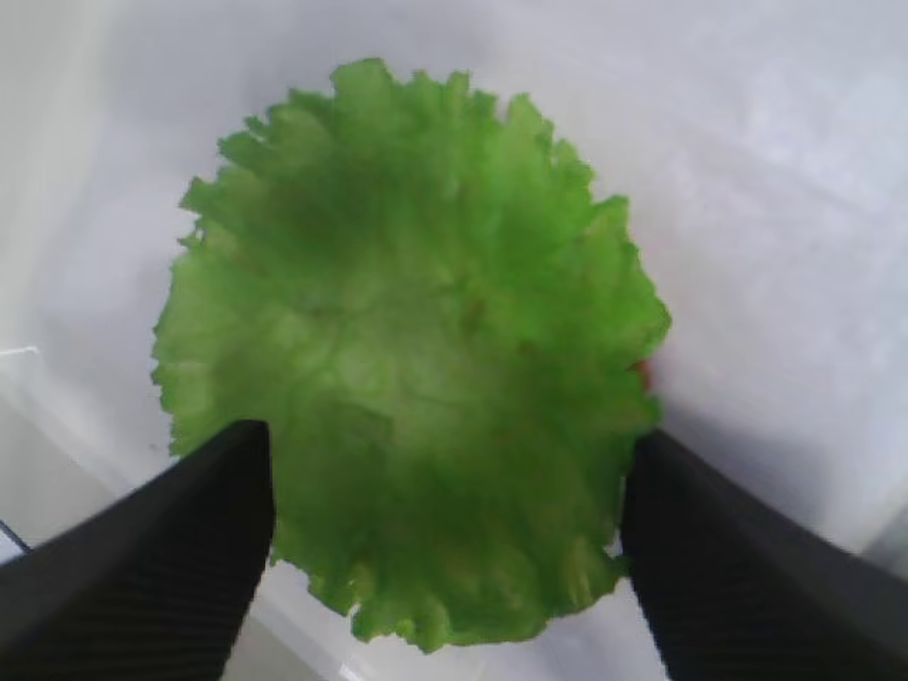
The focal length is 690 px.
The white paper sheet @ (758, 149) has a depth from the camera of 0.130 metres.
